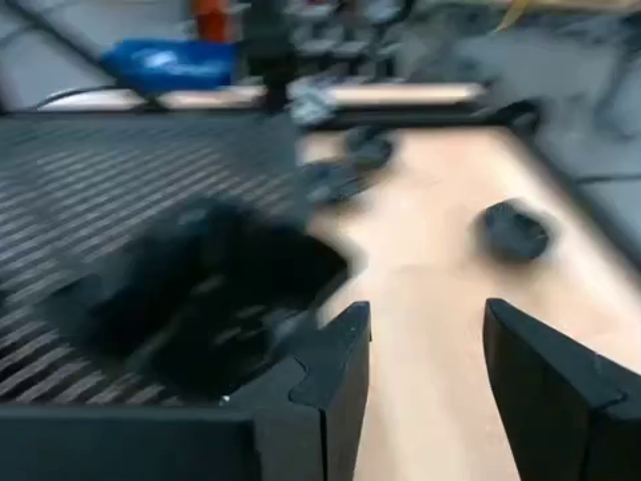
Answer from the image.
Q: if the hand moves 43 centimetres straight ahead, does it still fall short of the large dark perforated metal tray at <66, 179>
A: no
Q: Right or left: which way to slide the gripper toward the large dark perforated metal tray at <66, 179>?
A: left
